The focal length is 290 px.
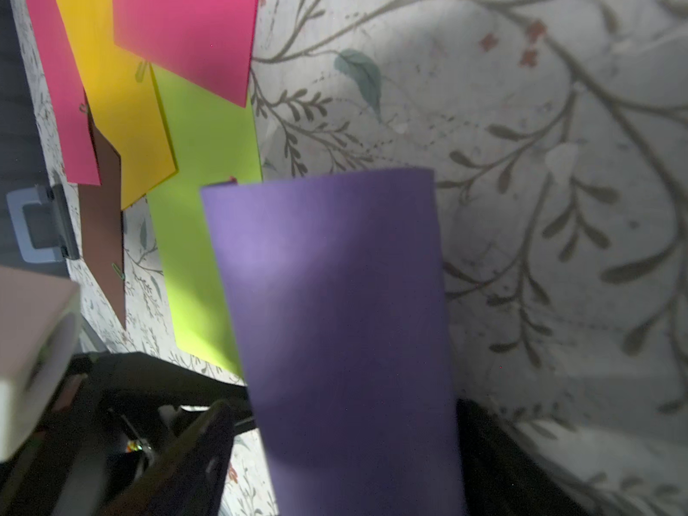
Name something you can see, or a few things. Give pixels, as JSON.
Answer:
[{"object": "raised purple sheet", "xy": [336, 290]}]

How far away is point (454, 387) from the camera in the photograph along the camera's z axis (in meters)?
0.095

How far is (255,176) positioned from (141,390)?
106 millimetres

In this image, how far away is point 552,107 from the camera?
66 mm

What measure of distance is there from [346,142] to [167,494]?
0.102 m

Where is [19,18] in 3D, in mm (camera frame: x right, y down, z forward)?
(-439, -303, 392)

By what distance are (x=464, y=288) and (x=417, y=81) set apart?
0.193 ft

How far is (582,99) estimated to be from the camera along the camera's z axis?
0.205ft

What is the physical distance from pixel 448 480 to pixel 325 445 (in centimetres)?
3.8

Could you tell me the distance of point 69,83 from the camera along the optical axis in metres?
0.297

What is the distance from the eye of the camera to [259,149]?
0.439ft

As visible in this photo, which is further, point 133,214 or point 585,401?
point 133,214

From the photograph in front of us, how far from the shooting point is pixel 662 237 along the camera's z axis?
2.32 inches

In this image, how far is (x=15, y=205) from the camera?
406 mm

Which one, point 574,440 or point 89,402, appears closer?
point 574,440

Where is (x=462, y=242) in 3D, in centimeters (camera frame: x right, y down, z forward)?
(3.5, -0.4, 8.5)

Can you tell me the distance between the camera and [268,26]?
0.378ft

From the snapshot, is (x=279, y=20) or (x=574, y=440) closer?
(x=574, y=440)
